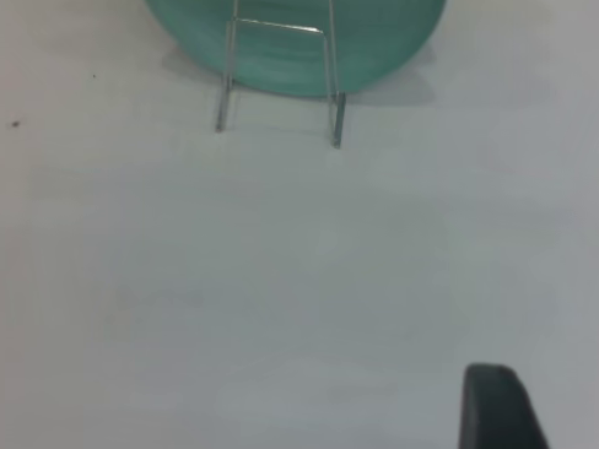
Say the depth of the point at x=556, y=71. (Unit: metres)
About 0.568 metres.
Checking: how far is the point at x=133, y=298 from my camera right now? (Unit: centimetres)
About 46.4 centimetres.
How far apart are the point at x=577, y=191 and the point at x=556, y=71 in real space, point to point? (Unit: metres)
About 0.109 metres.
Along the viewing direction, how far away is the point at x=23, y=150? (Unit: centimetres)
About 51.8 centimetres.
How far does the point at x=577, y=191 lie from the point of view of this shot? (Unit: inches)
About 20.2 inches.
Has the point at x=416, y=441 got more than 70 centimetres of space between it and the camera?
No.
